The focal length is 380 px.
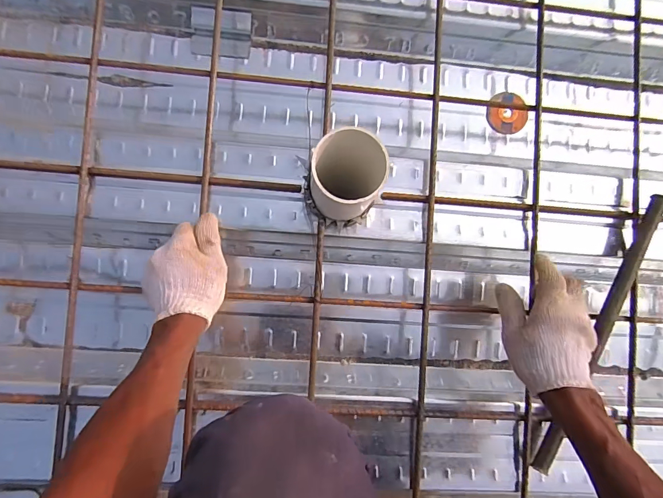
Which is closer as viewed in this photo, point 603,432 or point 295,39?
point 603,432

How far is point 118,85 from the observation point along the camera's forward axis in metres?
0.56

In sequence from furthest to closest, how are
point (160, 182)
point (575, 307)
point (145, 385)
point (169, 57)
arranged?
1. point (169, 57)
2. point (160, 182)
3. point (575, 307)
4. point (145, 385)

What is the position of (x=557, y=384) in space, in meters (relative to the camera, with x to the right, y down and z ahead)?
(0.241, 0.143, 0.407)

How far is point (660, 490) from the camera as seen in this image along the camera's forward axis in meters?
0.33

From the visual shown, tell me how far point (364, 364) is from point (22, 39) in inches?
26.48

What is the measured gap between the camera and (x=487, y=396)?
1.791 ft

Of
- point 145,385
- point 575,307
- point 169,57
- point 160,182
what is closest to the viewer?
point 145,385

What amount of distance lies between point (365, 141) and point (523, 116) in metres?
0.31

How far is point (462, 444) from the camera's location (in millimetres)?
515

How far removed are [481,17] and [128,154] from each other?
1.763ft

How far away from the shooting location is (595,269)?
1.810 feet

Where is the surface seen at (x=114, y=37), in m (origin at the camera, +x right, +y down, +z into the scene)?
(-0.314, -0.306, 0.553)

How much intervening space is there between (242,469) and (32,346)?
46.5cm

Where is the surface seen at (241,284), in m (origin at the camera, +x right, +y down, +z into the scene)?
(-0.129, 0.051, 0.549)

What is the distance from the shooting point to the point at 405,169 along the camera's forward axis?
525mm

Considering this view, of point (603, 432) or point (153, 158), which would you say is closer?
point (603, 432)

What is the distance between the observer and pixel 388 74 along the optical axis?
585 mm

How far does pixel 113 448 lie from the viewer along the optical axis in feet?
0.95

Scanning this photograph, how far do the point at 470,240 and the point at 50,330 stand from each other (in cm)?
58.7

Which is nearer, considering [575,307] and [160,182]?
[575,307]

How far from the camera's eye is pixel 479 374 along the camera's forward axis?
21.95 inches

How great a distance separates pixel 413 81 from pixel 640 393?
0.58 m
